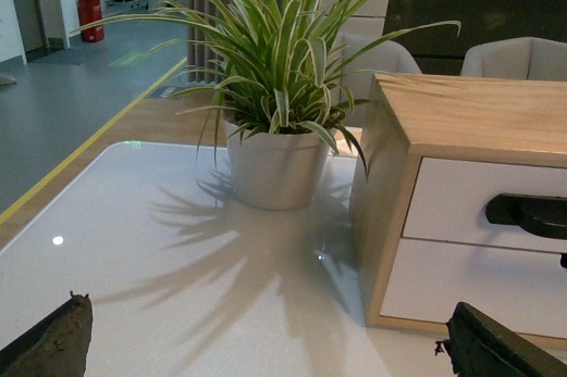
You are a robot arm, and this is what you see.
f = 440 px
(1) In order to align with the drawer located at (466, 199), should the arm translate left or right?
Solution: Right.
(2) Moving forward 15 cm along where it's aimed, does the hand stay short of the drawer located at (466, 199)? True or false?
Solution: True.
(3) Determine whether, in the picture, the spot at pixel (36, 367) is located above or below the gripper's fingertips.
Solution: Below.
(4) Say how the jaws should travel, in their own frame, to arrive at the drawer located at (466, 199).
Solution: 19.3 cm to the right, 9.5 cm down, 24.6 cm forward.
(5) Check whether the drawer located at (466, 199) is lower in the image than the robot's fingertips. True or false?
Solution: False.
